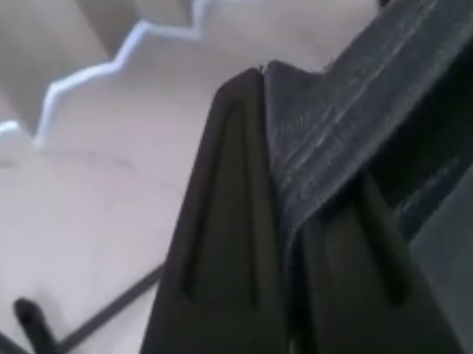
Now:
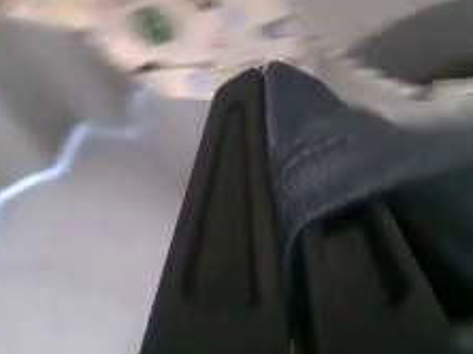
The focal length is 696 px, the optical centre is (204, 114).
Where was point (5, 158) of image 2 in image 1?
[67, 50]
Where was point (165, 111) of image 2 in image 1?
[226, 13]
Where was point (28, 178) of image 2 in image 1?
[89, 69]
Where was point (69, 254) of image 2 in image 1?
[123, 146]
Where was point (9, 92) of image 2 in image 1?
out of view
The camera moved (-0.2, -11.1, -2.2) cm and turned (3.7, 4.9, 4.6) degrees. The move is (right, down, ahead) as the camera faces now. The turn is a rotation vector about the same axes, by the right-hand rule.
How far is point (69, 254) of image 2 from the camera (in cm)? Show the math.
In image 1: (123, 146)
Lens distortion: small
With the camera's turn undone = (123, 146) rotated by (-3.7, -4.9, -4.6) degrees = (66, 201)
Parallax in y = 201 - 254 = -53 px
Pixels from centre = 201 - 114 = 87 px
Depth = (focal length * move down - pixels from centre * move ahead) / parallax = (696 * (-11.1) - 87 * (-2.2)) / (-53) = (-7725.6 - (-191.4)) / (-53) = -7534.2 / (-53) = 142.2 cm
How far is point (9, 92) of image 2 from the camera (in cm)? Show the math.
In image 1: out of view, so can't triangulate
Depth by eye: about 142.1 cm
